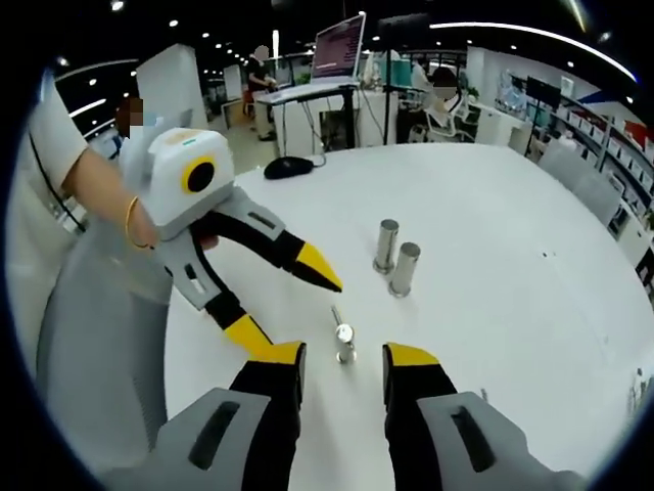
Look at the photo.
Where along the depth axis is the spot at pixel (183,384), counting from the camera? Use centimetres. Around 15.8 centimetres.
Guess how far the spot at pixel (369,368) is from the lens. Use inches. Around 7.0 inches.
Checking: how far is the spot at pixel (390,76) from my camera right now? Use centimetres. Around 131.7 centimetres.
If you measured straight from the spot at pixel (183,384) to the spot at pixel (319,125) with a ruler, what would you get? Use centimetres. Around 203.3 centimetres.
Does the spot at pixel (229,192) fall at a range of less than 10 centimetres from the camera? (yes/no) No.
